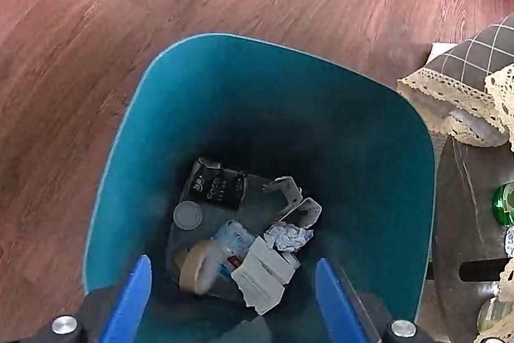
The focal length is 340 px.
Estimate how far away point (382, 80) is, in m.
0.57
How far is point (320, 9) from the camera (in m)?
0.59
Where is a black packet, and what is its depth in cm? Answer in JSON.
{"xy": [220, 188], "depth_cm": 45.5}
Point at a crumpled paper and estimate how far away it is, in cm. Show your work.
Location: (289, 236)
Edge pixels: (266, 231), (306, 244)
Span in pixels = sqrt((306 - 266)^2 + (244 - 231)^2) = 42 px
Actual span ≈ 5.6 cm
Distance = focal length * actual span / span in pixels = 340 * 5.6 / 42 = 45.3 cm
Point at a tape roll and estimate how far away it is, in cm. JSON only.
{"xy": [198, 266], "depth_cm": 42.1}
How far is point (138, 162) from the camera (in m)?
0.25
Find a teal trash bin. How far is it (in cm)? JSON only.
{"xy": [344, 116], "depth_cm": 28.5}
